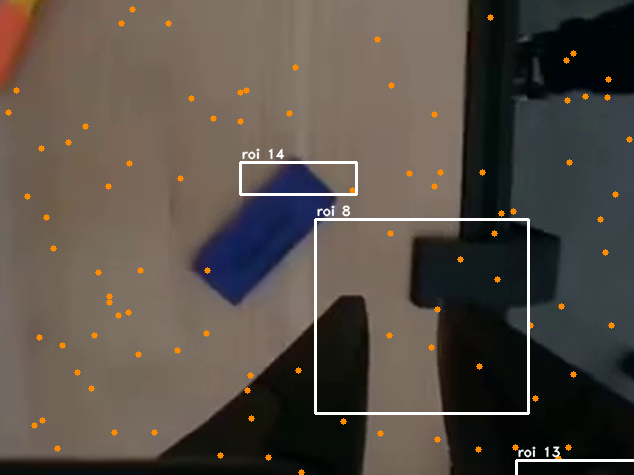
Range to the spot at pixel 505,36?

0.240 metres

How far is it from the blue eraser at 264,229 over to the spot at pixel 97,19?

0.082 metres

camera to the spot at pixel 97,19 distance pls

0.204 metres

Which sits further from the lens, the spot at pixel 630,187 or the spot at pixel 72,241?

The spot at pixel 630,187

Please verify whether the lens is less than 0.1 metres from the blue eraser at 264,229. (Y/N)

N

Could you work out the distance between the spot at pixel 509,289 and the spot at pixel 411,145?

0.067 metres

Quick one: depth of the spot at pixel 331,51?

0.225 metres

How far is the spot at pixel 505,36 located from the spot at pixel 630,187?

1.149 metres

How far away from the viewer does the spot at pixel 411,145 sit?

0.240 metres

